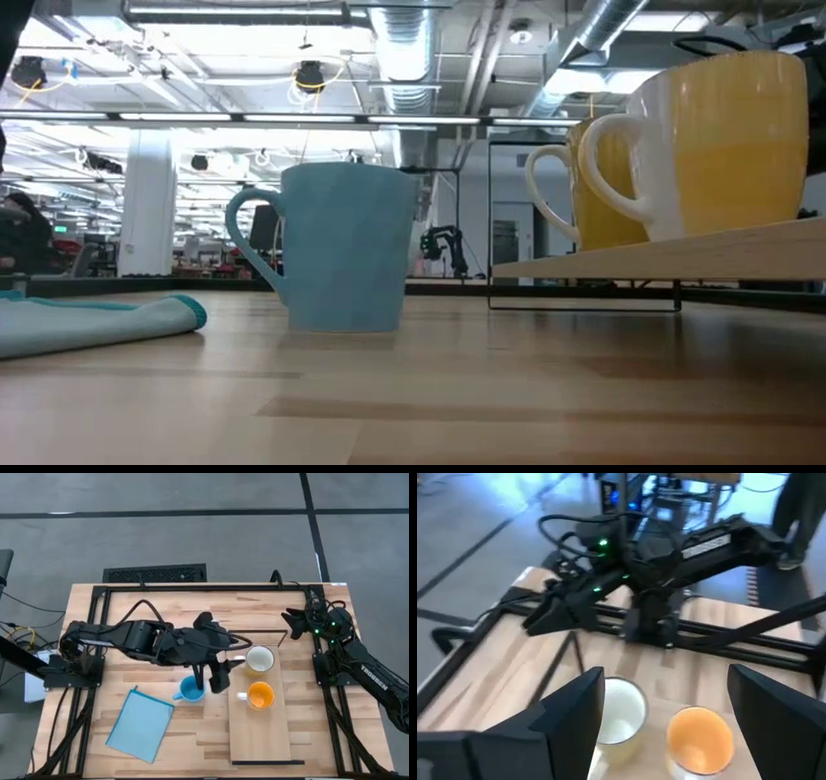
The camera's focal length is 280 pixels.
Input: would 9 centimeters of forward travel leave the gripper short of the orange mug at pixel (701, 739)
Options: No | Yes
Output: Yes
Input: To point the jaws dead-on at the orange mug at pixel (701, 739), how much should they move horizontally and vertically in the tool frame?
Options: left: 7 centimeters and down: 20 centimeters | right: 7 centimeters and up: 20 centimeters | left: 7 centimeters and up: 20 centimeters | right: 7 centimeters and down: 20 centimeters
Output: right: 7 centimeters and down: 20 centimeters
Input: How far is the cream mug at pixel (621, 716) from where the fingertips are?
Options: 3 centimeters | 6 centimeters | 12 centimeters | 26 centimeters
Output: 26 centimeters
